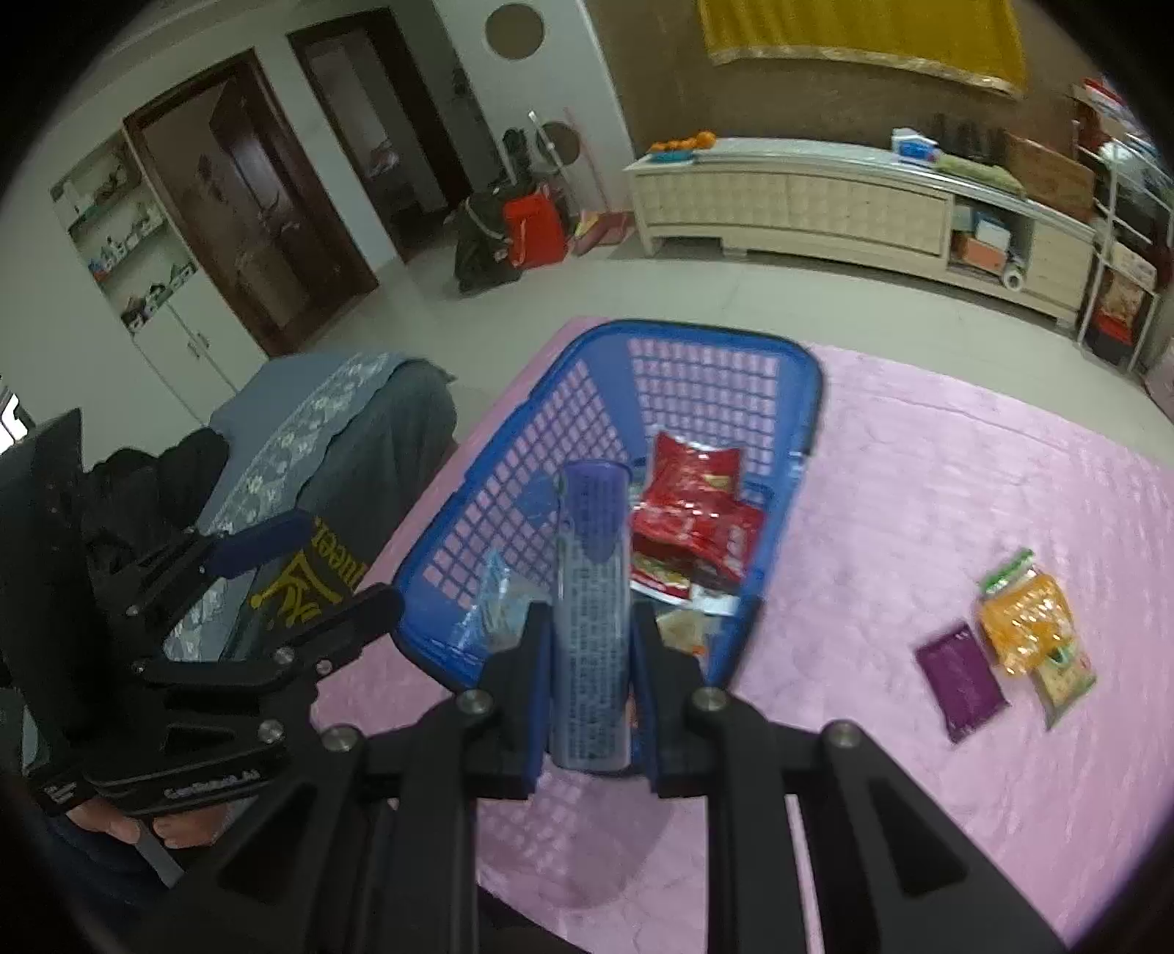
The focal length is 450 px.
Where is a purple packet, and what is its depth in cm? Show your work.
Location: (591, 588)
Opposite edges: (553, 617), (630, 617)
Apparent span = 630 - 553 = 77 px
True span ≈ 1.8 cm
Distance = focal length × true span / apparent span = 450 × 1.8 / 77 = 10.5 cm
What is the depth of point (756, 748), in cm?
6.3
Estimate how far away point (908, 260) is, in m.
1.009
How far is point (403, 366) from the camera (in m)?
0.679
